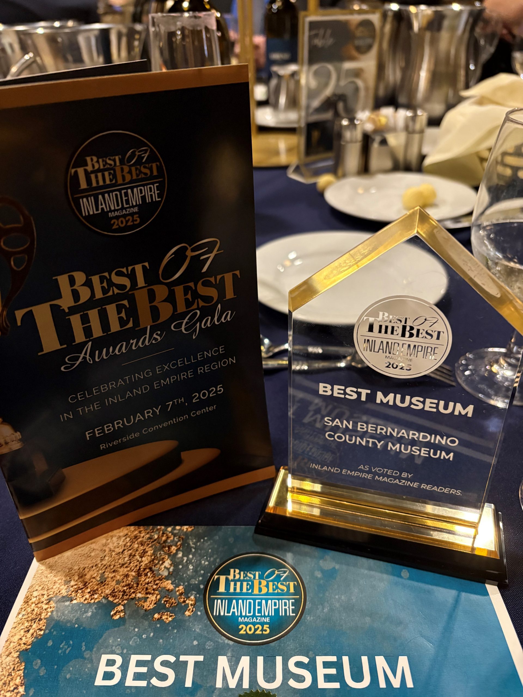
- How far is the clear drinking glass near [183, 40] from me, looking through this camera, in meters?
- 0.848 meters
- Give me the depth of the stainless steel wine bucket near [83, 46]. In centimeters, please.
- 106.7 centimeters
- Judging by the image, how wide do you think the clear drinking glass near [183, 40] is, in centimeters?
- 8.1 centimeters
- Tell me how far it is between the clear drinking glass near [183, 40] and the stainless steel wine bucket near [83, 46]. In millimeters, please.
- 295 millimeters
